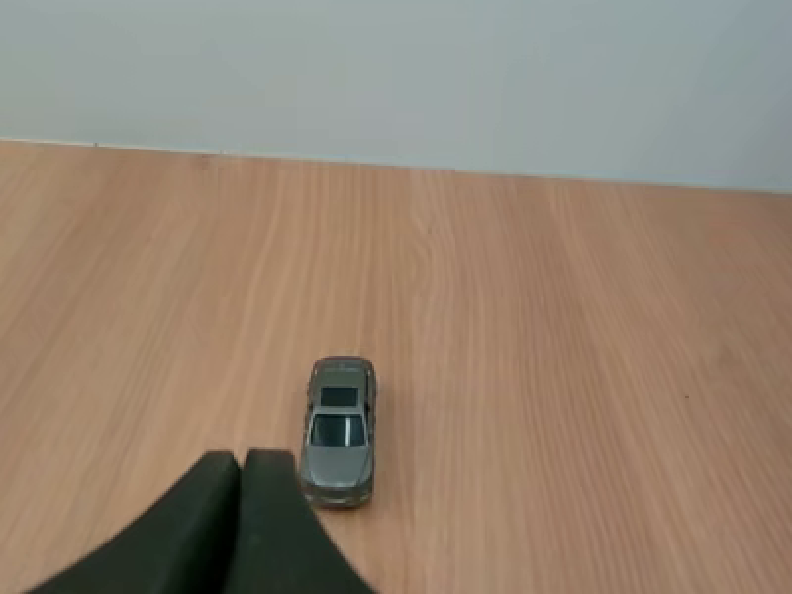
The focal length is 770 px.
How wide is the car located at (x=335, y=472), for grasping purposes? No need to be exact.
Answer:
1 in
